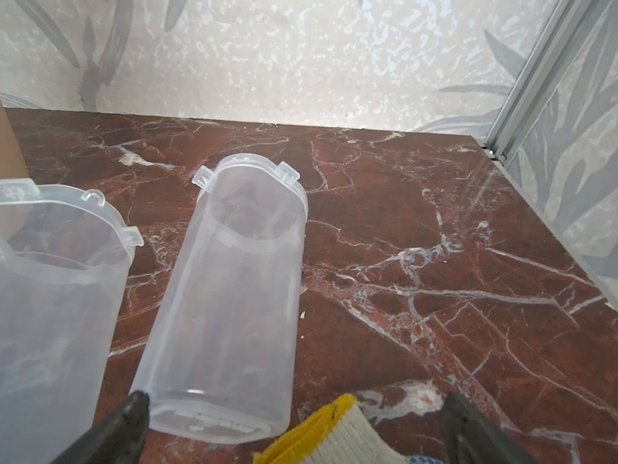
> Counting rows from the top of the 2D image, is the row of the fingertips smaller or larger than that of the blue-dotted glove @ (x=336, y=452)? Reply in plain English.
The row number is smaller for the fingertips.
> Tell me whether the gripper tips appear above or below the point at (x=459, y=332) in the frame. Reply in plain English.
The gripper tips appear below the point at (x=459, y=332) in the frame.
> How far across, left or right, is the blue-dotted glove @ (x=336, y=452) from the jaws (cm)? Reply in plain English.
To be in line with the blue-dotted glove @ (x=336, y=452), the fingertips should slide 2.1 centimeters to the right.
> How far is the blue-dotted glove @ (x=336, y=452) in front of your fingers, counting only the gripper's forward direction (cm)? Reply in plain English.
The gripper's remaining advance to be level with the blue-dotted glove @ (x=336, y=452) is 2.2 centimeters.
